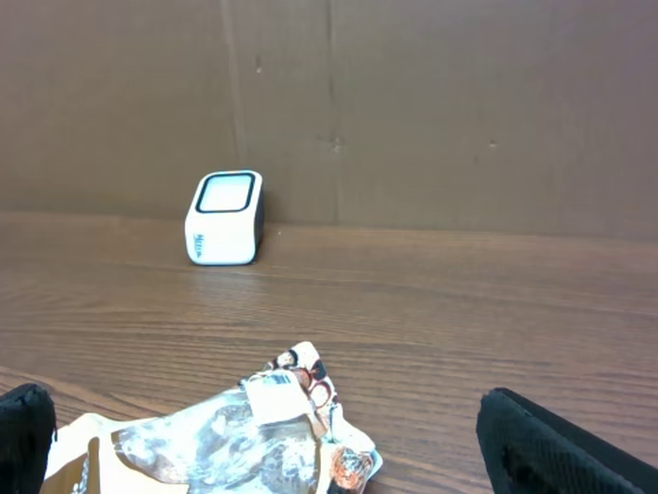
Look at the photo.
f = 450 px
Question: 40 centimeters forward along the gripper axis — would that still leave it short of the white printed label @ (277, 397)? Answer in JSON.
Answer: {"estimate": false}

